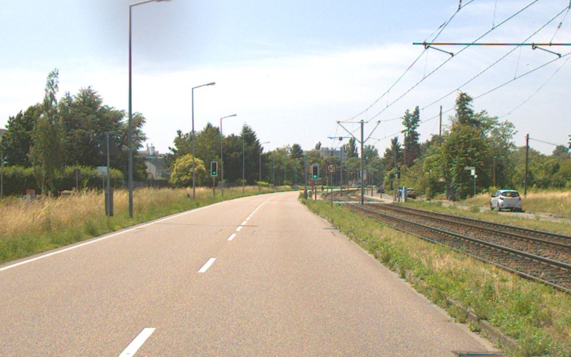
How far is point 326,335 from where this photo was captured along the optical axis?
9227mm

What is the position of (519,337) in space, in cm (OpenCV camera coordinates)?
(223, 144, 835)

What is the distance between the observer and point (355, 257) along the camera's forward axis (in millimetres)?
19165

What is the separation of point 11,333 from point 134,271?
6776 mm

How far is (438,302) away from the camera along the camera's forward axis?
38.5 feet

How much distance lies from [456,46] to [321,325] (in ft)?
61.9

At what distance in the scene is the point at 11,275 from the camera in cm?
1509

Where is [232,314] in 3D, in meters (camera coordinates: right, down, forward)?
(-0.64, 1.55, 10.58)

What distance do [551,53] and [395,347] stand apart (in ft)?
68.8

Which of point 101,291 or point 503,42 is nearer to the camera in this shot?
point 101,291

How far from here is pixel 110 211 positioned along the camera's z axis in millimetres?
31000

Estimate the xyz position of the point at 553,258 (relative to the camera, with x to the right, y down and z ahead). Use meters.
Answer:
(6.88, 1.96, 22.53)

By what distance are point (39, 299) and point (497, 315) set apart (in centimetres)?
618

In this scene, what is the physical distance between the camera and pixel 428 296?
41.2 feet

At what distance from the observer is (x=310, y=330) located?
31.0 feet

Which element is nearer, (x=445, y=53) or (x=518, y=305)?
(x=518, y=305)

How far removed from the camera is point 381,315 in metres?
10.7

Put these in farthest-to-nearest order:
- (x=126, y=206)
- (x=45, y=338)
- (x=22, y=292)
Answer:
(x=126, y=206) > (x=22, y=292) > (x=45, y=338)

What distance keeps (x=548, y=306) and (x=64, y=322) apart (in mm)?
5807

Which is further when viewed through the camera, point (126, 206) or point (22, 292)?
point (126, 206)

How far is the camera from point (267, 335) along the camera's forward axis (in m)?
9.24

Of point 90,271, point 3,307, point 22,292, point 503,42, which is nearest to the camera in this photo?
point 3,307

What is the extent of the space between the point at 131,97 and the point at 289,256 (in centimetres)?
1773
